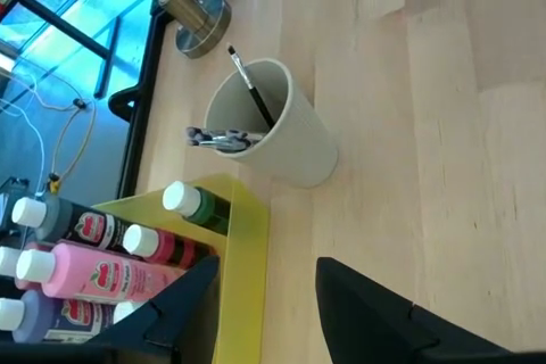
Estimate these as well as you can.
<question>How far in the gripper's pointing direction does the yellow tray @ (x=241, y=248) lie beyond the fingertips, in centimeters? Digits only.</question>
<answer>19.3</answer>
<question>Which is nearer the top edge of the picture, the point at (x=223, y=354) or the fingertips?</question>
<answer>the fingertips</answer>
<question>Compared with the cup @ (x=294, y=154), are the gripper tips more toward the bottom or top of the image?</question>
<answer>bottom</answer>
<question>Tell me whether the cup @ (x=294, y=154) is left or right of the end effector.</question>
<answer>right</answer>
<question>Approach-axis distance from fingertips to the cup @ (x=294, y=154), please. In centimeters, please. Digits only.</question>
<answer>19.1</answer>
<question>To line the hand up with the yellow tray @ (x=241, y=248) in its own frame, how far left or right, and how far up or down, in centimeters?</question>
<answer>left by 0.3, down by 8.7</answer>
